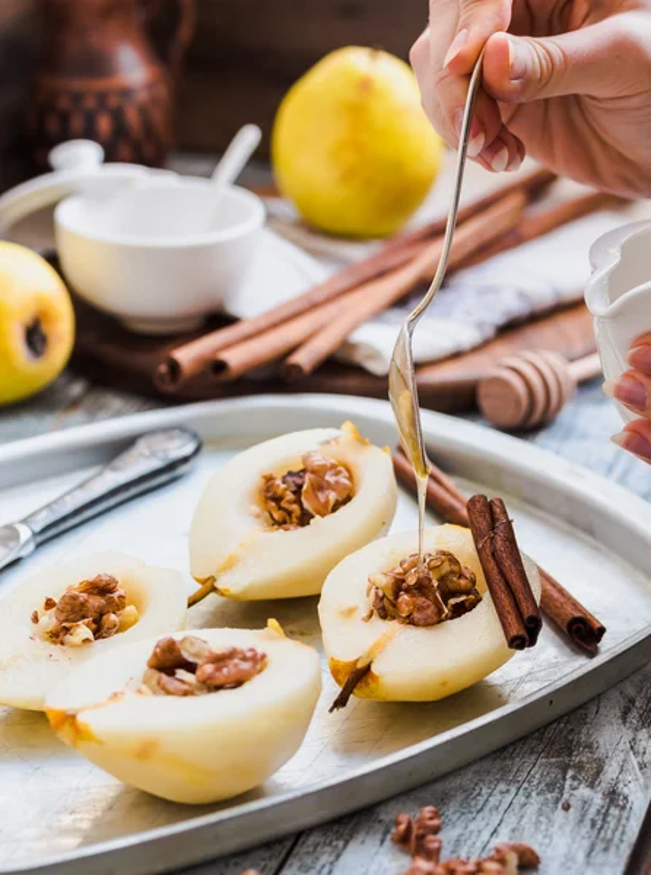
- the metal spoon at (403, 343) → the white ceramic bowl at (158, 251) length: 222 mm
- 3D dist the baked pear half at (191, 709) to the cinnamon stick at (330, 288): 329 mm
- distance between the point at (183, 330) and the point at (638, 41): 264 mm
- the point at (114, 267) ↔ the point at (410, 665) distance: 290 mm
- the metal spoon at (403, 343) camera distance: 607 mm
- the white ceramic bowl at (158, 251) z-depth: 800 mm
